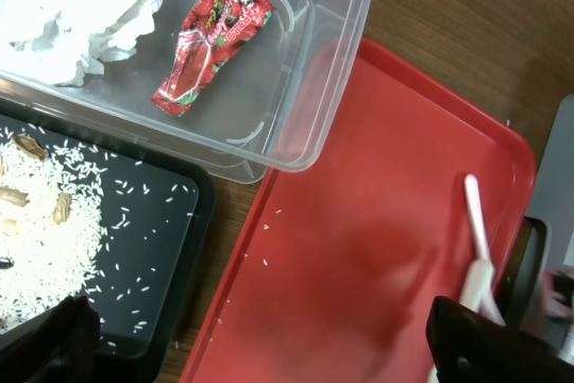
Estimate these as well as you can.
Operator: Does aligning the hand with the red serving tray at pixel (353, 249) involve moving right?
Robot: yep
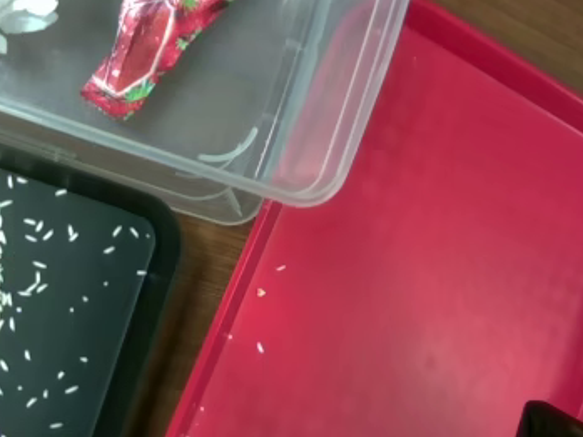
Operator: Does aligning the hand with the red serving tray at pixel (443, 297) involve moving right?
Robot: yep
